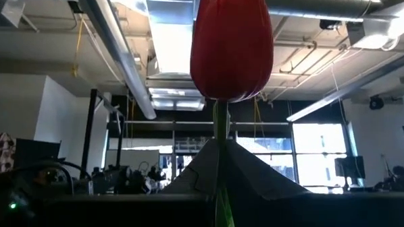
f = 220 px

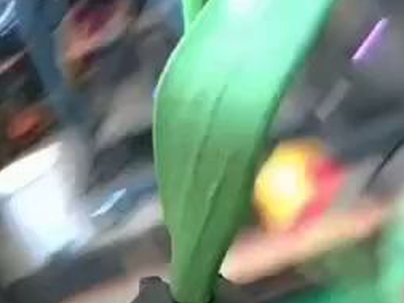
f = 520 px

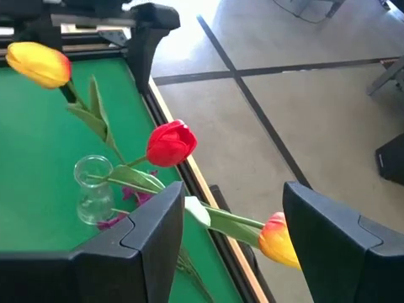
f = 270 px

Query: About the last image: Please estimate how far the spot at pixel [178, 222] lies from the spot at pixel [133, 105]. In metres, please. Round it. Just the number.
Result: 0.5
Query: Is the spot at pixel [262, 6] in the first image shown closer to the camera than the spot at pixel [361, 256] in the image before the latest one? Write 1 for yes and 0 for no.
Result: 1
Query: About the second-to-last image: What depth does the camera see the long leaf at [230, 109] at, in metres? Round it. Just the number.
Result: 0.1
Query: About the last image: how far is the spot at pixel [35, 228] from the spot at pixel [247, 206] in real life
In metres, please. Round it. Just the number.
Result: 1.2
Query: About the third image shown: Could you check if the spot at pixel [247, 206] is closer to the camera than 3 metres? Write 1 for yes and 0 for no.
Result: 1
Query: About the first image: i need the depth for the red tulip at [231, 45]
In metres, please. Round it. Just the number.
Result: 0.1
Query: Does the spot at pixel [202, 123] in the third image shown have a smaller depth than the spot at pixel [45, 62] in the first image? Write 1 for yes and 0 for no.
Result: 1
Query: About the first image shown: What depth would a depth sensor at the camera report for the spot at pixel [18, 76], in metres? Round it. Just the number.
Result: 3.9
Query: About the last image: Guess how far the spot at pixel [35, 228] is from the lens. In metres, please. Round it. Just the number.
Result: 0.4
